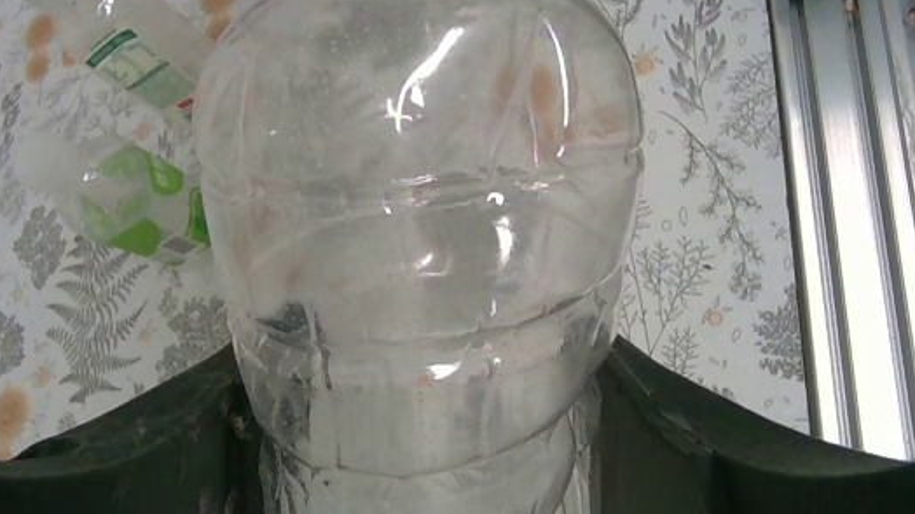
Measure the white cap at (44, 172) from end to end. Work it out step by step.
Real span ≈ 3.3 cm
Edge pixels: (40, 192), (53, 136)
Apparent span = sqrt((53 - 40)^2 + (192 - 136)^2) = 57 px
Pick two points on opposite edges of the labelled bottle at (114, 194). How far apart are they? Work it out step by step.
Real span ≈ 6.4 cm
Edge pixels: (95, 241), (135, 145)
Apparent span = sqrt((135 - 95)^2 + (241 - 145)^2) = 104 px
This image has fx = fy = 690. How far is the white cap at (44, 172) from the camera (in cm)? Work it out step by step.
Depth = focal length * real span / apparent span = 690 * 3.3 / 57 = 39.9 cm
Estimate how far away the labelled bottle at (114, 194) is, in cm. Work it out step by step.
Depth = focal length * real span / apparent span = 690 * 6.4 / 104 = 42.5 cm
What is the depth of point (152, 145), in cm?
57.2
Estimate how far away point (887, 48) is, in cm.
40.7
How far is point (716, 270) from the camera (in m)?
0.404
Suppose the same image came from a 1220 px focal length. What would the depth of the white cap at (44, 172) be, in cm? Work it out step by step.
Depth = focal length * real span / apparent span = 1220 * 3.3 / 57 = 70.6 cm
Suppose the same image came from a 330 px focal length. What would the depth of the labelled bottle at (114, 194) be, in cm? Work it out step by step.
Depth = focal length * real span / apparent span = 330 * 6.4 / 104 = 20.3 cm
